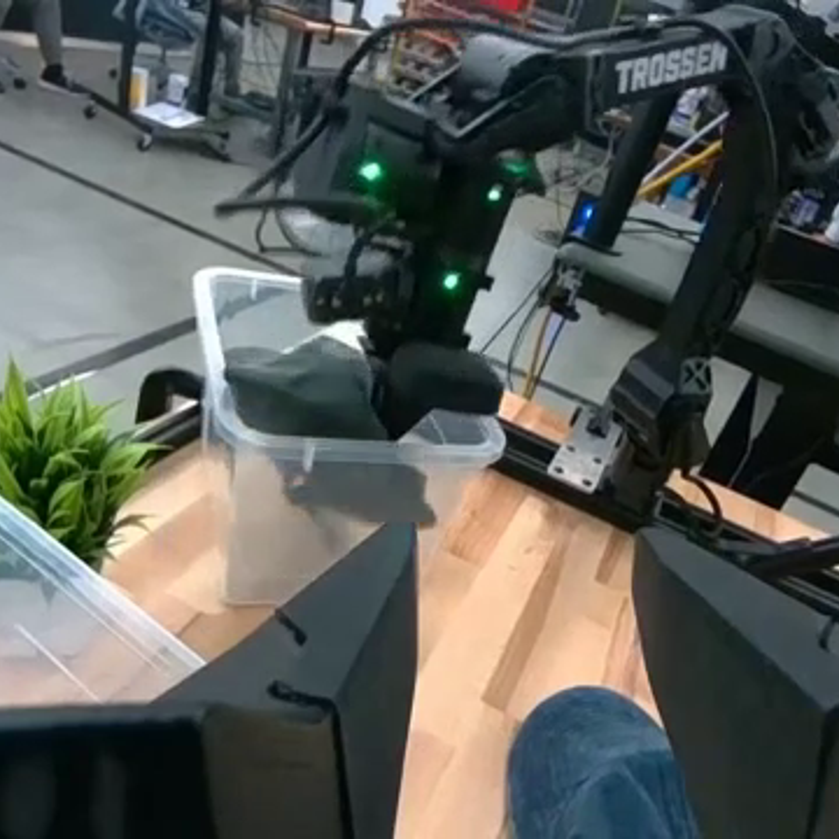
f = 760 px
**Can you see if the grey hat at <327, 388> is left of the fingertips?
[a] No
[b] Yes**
[b]

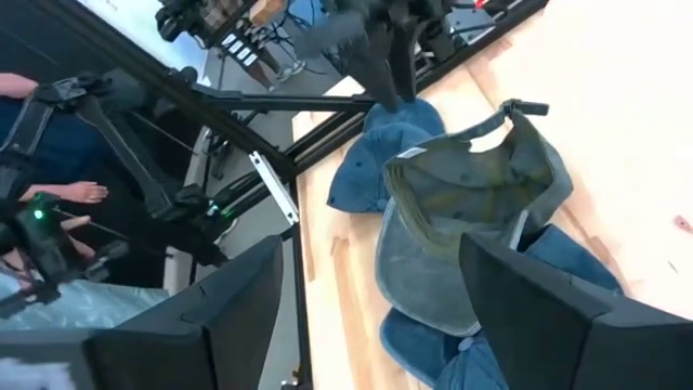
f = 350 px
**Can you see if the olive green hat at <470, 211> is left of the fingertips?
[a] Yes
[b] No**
[b]

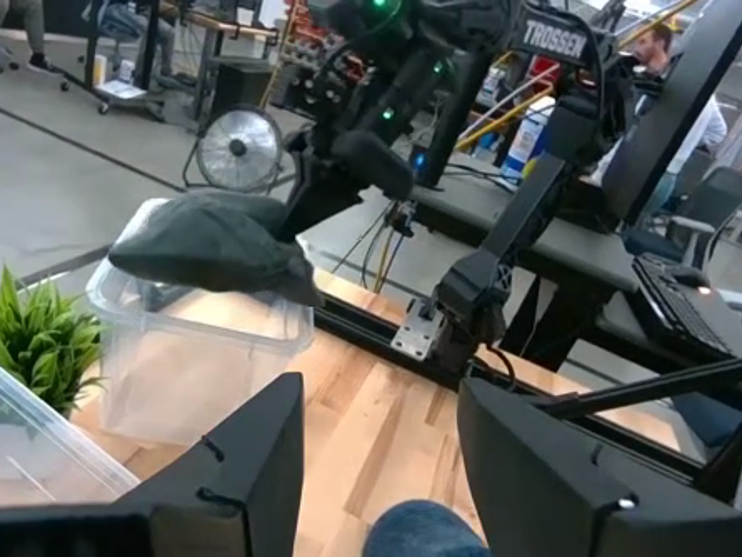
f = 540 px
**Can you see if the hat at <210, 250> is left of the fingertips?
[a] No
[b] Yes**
[b]

